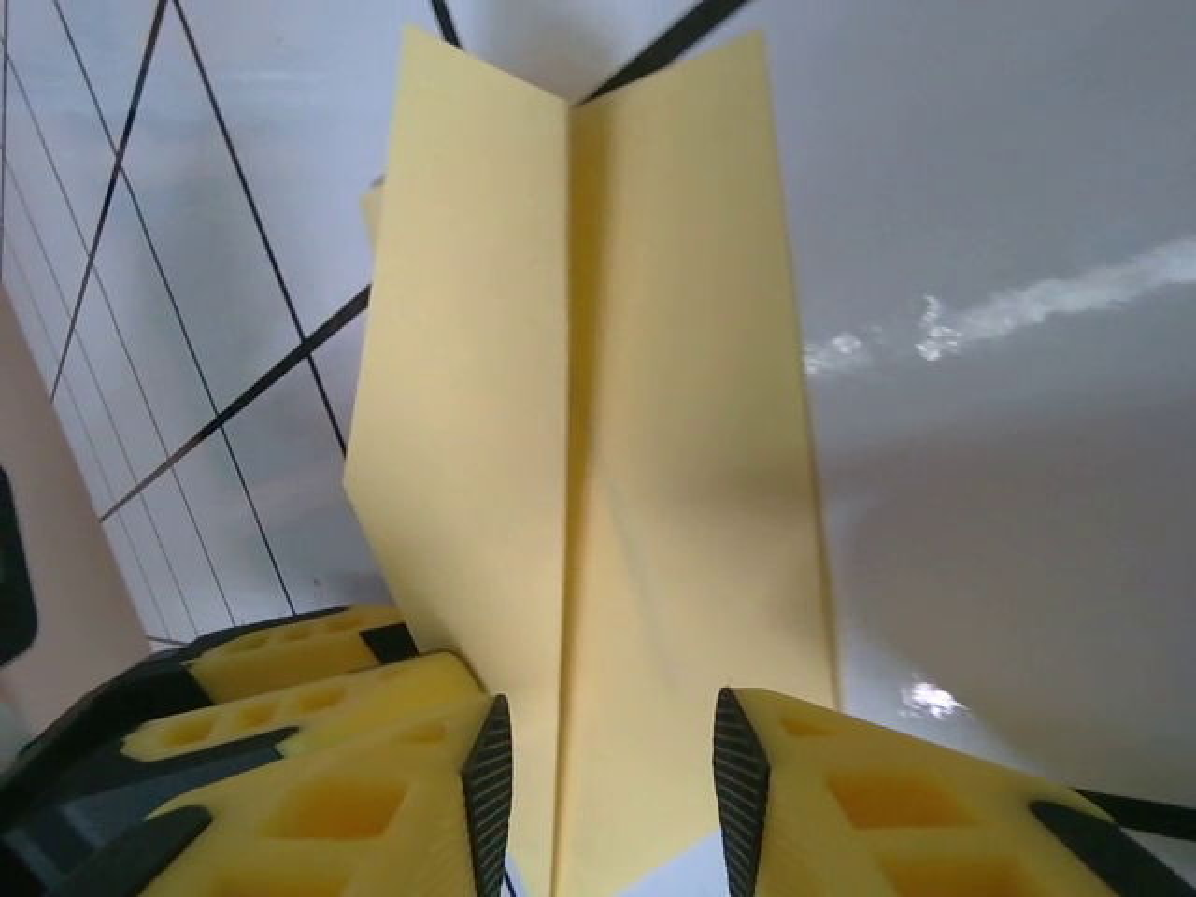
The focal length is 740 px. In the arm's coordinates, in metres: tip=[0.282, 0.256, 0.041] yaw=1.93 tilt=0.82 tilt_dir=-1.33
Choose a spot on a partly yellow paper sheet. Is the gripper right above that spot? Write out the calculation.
Partly yellow paper sheet: pixel (696, 565)
Where the gripper would land: (752, 632)
Offset right in the picture ≈ -0.011 m
Offset up in the picture ≈ 0.007 m
Picture right, in the arm's axes = (cos(yaw), sin(yaw)) = (cos(1.93), sin(1.93)) = (-0.352, 0.936)
Picture up, in the arm's axes = (-sin(yaw), cos(yaw)) = (-0.936, -0.352)
Move = offset right × picture right + offset up × picture up = -0.011 × (-0.352, 0.936) + 0.007 × (-0.936, -0.352) = (-0.003, -0.013) m
Goal = tip + move = (0.282, 0.256) + (-0.003, -0.013) = (0.279, 0.243) m
Distance to move = √((-0.003)² + (-0.013)²) = 0.013 m
Lined up (within 0.02 m)? 0.013 < 0.02, so yes
